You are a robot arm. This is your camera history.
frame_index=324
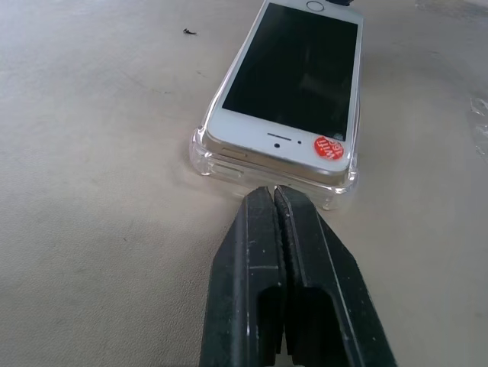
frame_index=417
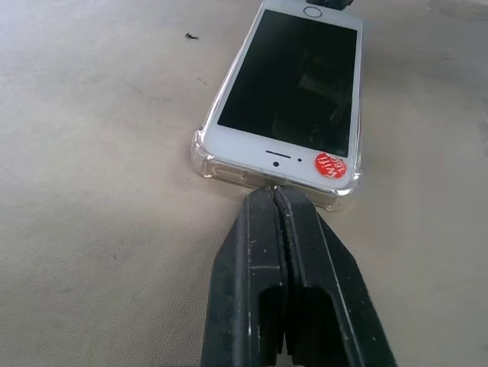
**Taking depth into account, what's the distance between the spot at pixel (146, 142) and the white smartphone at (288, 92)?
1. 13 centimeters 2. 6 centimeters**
2. 6 centimeters

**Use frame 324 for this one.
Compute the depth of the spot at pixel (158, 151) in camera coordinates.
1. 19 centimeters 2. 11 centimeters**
2. 11 centimeters

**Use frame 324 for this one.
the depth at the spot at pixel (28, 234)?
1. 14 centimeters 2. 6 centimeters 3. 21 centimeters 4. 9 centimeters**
4. 9 centimeters

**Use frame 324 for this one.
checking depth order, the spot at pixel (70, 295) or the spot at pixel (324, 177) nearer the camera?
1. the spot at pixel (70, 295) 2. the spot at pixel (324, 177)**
1. the spot at pixel (70, 295)

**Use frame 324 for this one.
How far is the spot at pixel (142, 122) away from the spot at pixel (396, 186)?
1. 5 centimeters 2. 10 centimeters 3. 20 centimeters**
2. 10 centimeters

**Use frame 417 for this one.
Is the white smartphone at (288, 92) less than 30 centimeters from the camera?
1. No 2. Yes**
2. Yes

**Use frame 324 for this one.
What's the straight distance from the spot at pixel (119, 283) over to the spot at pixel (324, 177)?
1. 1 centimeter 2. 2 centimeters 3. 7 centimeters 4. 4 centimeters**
3. 7 centimeters

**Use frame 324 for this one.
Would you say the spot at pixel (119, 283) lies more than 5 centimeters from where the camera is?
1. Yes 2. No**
1. Yes

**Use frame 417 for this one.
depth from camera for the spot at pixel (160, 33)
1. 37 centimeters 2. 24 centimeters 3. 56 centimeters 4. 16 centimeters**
4. 16 centimeters

